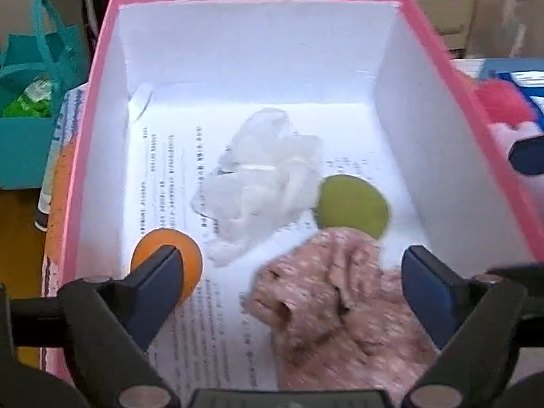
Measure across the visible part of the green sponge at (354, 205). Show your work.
True size ~ 4.7 cm
Edge pixels: (319, 199), (391, 212)
Size in the image = sqrt((391 - 319)**2 + (212 - 199)**2) = 73 px
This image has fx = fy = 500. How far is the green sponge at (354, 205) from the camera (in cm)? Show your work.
Distance from the camera = focal length * true size / size in the image = 500 * 4.7 / 73 = 32.2 cm
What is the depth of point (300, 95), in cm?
39.5
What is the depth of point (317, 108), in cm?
40.3
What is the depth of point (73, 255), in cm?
18.2
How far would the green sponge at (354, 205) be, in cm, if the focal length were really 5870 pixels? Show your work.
Distance from the camera = focal length * true size / size in the image = 5870 * 4.7 / 73 = 377.9 cm
